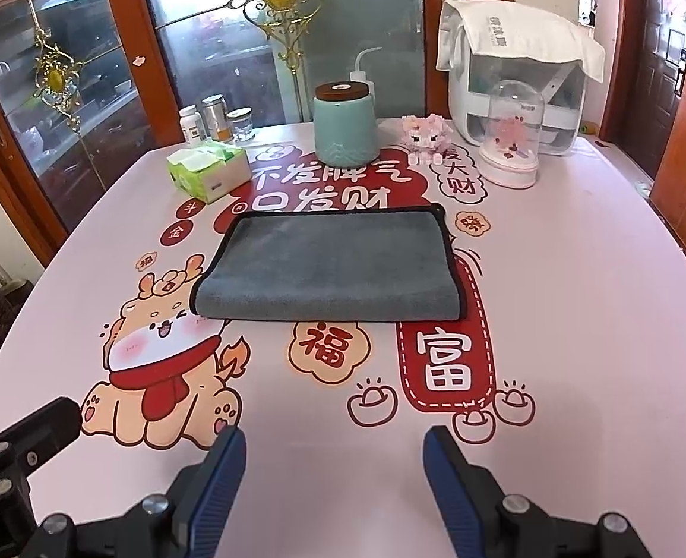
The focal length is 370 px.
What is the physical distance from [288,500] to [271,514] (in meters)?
0.019

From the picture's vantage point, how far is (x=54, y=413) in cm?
10.0

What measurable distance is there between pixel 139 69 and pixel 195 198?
0.466 meters

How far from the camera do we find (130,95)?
1.691m

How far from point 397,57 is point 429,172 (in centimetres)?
36.1

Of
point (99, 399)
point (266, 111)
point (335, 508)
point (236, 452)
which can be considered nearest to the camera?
point (236, 452)

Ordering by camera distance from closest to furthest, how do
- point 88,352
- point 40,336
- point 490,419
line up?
point 490,419, point 88,352, point 40,336

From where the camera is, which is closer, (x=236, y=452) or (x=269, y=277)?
(x=236, y=452)

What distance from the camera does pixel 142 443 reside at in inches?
11.54

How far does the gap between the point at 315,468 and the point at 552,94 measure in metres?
0.719

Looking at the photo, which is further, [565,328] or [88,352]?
[88,352]

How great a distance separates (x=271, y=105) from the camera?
81.6cm

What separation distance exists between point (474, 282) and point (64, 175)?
1646mm

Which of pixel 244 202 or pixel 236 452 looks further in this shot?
pixel 244 202

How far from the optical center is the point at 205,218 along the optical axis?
550 millimetres

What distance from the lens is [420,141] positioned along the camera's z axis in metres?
0.579

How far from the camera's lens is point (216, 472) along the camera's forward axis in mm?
87

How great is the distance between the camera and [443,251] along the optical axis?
42.4 cm

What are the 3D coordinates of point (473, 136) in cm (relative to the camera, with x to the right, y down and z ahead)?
(25.1, -28.6, 64.2)

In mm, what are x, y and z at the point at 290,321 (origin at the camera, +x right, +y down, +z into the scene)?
(-56, 45, 383)

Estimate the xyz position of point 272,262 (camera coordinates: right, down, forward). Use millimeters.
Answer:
(-84, -21, 435)

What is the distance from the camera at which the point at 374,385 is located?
32.2cm

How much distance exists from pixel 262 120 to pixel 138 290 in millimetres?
577
